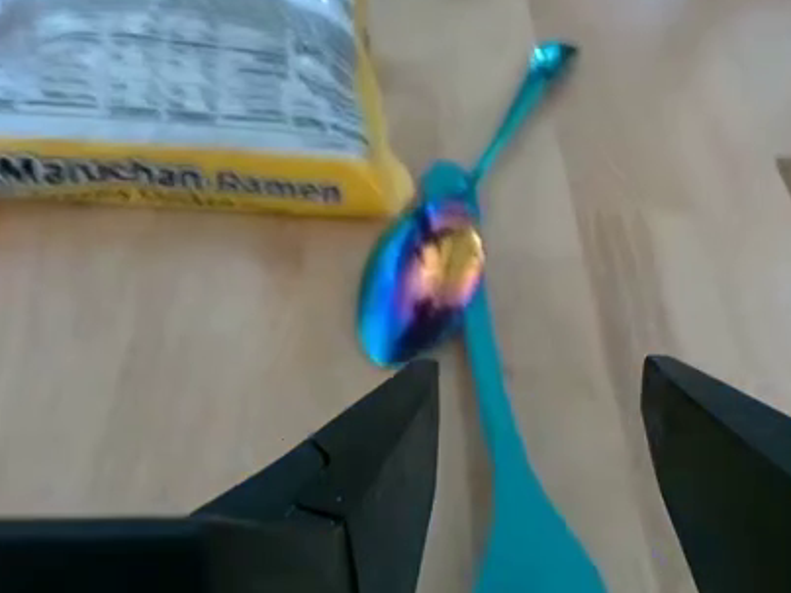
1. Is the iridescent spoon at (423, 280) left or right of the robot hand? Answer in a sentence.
From the hand's current position, the iridescent spoon at (423, 280) is to the left.
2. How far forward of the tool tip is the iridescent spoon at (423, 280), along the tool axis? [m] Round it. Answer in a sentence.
The forward offset of the iridescent spoon at (423, 280) from the gripper's fingertips along the gripper's pointing direction is 0.07 m.
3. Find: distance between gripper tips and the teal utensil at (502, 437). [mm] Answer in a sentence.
The distance from the fingertips to the teal utensil at (502, 437) is 74 mm.
